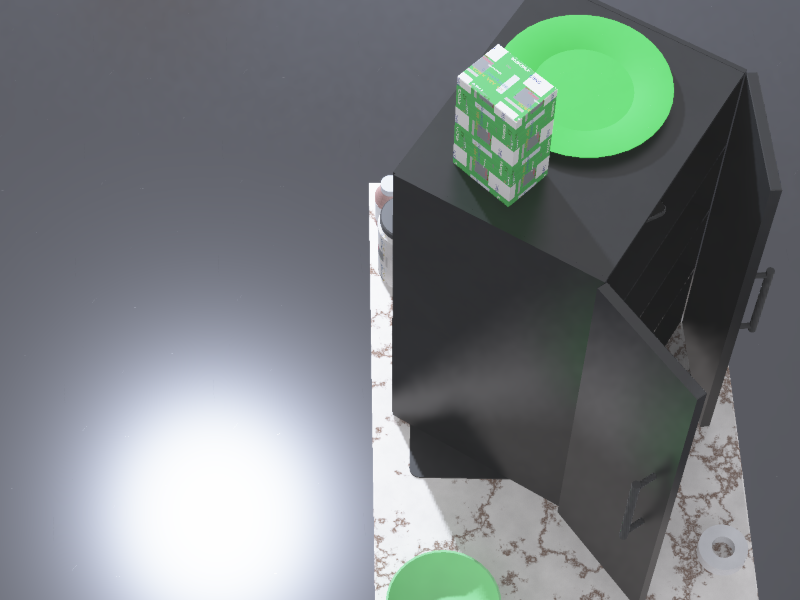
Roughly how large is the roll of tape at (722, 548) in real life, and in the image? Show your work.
True span: about 7.1 cm
Opposite edges: (722, 525), (722, 575)
Span in the image = 575 - 525 = 50 px
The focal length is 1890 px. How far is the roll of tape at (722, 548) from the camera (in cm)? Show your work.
Depth = focal length * true span / span in the image = 1890 * 7.1 / 50 = 268.4 cm
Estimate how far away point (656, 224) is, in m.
2.366
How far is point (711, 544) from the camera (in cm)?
260.7
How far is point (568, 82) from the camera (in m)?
2.292
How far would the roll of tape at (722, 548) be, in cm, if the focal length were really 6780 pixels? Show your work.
Depth = focal length * true span / span in the image = 6780 * 7.1 / 50 = 962.8 cm
